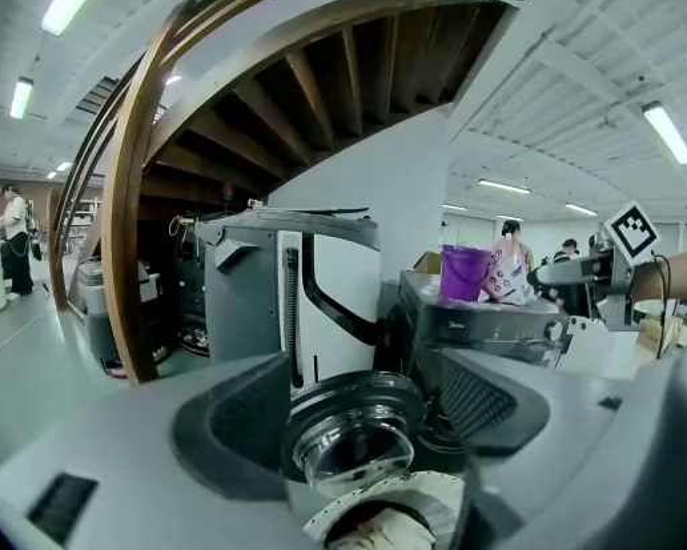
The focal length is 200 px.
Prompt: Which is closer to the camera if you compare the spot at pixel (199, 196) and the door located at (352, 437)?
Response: Looking at the spot at pixel (199, 196) and the door located at (352, 437), the camera sits closer to the door located at (352, 437).

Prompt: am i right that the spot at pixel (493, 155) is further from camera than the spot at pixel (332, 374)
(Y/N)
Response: Y

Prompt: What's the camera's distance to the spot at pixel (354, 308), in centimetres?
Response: Seen from the camera, the spot at pixel (354, 308) lies at a depth of 68.9 cm.

